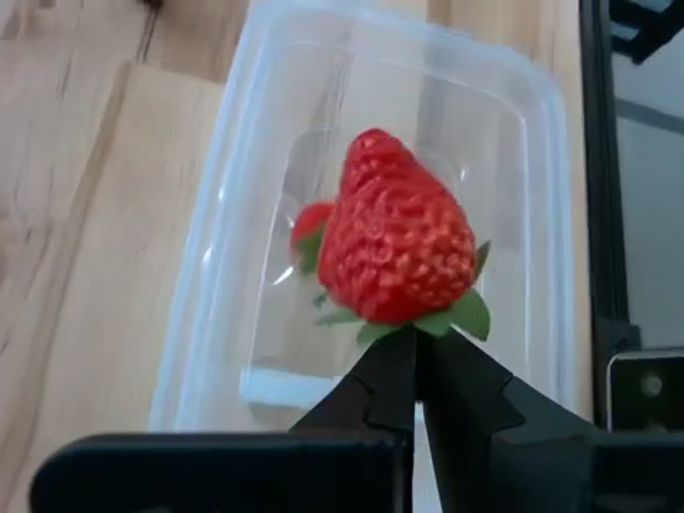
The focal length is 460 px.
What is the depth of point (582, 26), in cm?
27.4
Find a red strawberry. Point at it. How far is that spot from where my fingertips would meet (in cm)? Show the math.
Where the fingertips would meet: at (425, 341), depth ≈ 11.0 cm
Red strawberry: at (396, 257), depth ≈ 8.5 cm
Forward = object depth − fingertip depth = 8.5 − 11.0 = -2.5 cm
Right of the fingertips ≈ -0.7 cm
Down from the fingertips ≈ -2.0 cm
Straight-line distance = √(forward² + right² + down²) = √((-2.5)² + (-0.7)² + (-2.0)²) = 3.3 cm
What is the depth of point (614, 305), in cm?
22.2
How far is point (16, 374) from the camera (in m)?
0.15
